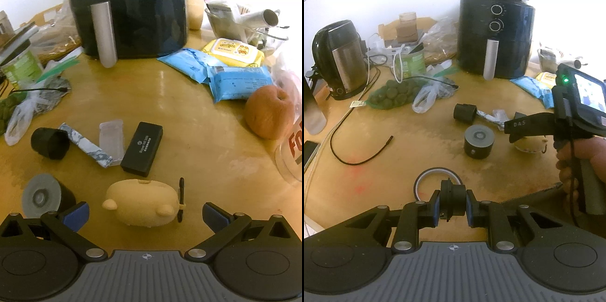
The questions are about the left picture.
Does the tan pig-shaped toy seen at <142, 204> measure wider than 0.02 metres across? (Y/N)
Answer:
Y
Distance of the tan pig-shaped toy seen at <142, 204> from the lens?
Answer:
13.8 centimetres
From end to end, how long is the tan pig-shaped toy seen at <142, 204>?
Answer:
6.3 centimetres
